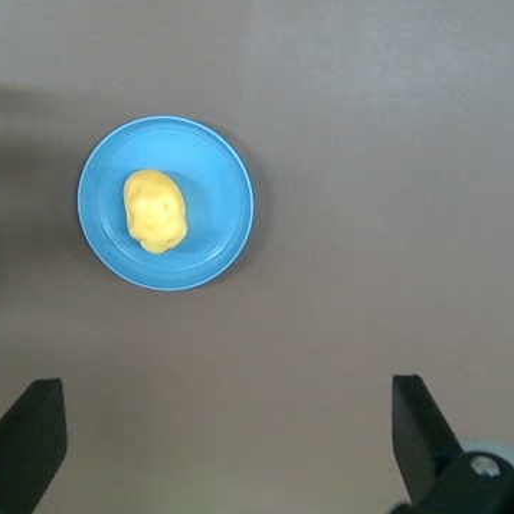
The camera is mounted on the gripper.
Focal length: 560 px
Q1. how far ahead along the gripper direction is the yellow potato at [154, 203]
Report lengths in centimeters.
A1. 42.8

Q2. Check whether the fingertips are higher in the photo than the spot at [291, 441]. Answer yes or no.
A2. yes

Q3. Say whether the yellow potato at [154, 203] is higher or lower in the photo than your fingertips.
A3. higher

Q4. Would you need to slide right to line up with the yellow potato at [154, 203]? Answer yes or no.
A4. no

